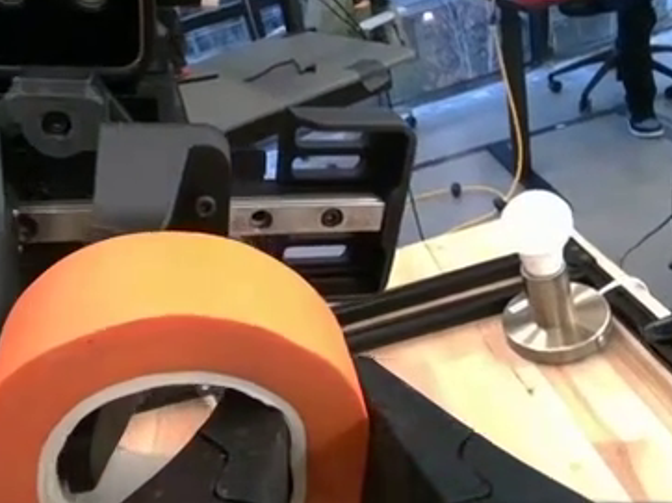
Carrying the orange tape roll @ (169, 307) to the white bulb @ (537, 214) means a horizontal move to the right in the frame.
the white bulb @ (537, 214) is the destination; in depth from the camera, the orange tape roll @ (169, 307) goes farther
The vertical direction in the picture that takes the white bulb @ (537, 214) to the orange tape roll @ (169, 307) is down.
